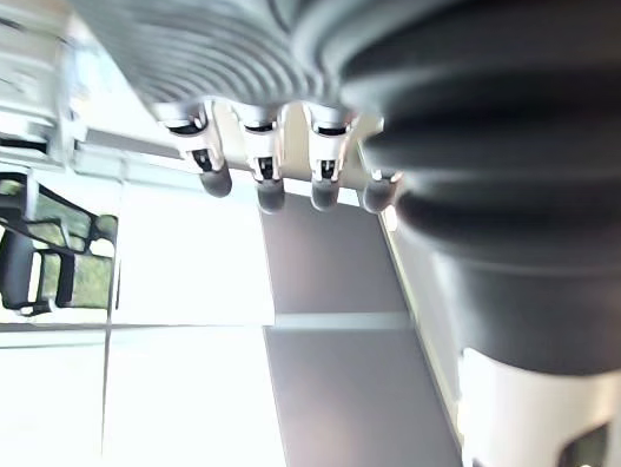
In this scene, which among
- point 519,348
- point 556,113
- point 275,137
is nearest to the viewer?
point 556,113

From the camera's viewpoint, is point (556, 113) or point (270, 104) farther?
point (270, 104)

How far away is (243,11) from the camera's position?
0.232ft

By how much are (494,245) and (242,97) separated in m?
0.075

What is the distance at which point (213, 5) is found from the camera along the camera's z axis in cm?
7.1

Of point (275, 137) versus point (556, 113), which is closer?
point (556, 113)

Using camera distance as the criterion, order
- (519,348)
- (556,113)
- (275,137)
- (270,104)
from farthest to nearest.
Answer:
(275,137), (270,104), (519,348), (556,113)

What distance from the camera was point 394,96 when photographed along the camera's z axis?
0.067 m

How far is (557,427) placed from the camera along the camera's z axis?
92mm

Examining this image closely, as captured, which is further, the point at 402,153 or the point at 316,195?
the point at 316,195

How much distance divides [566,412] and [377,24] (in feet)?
0.324

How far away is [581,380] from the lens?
78mm

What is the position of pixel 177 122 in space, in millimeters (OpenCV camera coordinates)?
(-45, -37, 124)

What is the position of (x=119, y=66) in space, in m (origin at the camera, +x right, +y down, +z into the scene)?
(-0.049, -0.043, 0.095)

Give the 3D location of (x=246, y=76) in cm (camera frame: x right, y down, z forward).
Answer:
(-1.6, -3.9, 9.2)

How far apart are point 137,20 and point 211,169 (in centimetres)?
9.5

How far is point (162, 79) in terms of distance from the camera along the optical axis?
98mm

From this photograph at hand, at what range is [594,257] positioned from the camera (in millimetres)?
55

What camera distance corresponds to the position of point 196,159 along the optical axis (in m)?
0.162

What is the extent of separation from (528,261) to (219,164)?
0.467ft

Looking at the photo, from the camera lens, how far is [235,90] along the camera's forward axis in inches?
3.88

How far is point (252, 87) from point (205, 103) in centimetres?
3.2

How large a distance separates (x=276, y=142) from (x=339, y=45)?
112mm
